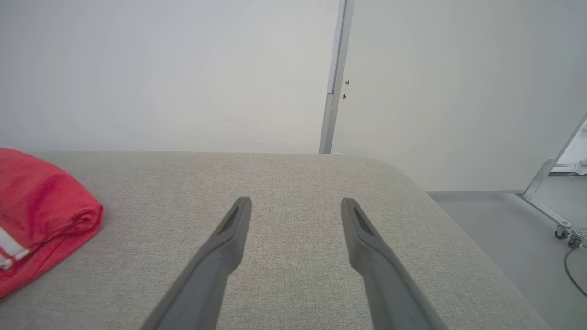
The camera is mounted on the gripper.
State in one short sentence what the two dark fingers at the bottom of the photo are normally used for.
They are used for gripping and picking up objects.
How far into the scene is the garment at pixel (41, 201), counting from the camera (centimetres)? Number only.
21.5
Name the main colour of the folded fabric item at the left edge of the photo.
Red
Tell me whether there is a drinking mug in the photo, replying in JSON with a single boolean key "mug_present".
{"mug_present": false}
